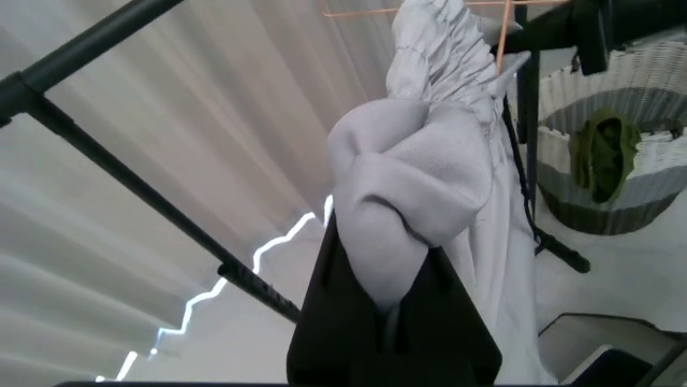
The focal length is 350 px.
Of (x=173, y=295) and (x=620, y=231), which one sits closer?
(x=620, y=231)

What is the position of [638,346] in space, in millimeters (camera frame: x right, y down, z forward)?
(606, 309, 702)

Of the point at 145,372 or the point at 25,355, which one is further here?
the point at 145,372

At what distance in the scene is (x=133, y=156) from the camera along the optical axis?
1.078 m

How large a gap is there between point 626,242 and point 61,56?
4.575ft

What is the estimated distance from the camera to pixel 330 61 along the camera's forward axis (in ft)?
4.102

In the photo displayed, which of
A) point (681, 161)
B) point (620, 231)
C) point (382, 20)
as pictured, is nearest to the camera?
point (681, 161)

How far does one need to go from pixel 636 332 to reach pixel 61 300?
1.652m

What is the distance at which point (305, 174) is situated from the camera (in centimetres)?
147.6

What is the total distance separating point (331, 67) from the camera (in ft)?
4.147

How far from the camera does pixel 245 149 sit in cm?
127.7

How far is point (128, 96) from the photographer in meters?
0.988

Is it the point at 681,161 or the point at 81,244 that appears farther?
the point at 81,244

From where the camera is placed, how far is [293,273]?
4.838ft

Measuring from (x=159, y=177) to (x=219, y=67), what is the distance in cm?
41.5

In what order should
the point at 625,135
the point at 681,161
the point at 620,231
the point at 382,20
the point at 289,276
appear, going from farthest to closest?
1. the point at 289,276
2. the point at 382,20
3. the point at 620,231
4. the point at 681,161
5. the point at 625,135

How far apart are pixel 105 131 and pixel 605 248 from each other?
153.9cm

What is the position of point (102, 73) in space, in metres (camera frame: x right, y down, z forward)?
(-0.635, -0.324, 0.930)

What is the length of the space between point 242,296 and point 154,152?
2.346 feet

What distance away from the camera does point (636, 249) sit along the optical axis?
1038 mm

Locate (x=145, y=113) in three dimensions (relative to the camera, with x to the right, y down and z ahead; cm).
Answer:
(-57.7, -24.1, 103.5)

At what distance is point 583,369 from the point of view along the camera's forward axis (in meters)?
0.723

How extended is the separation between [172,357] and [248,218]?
659 millimetres
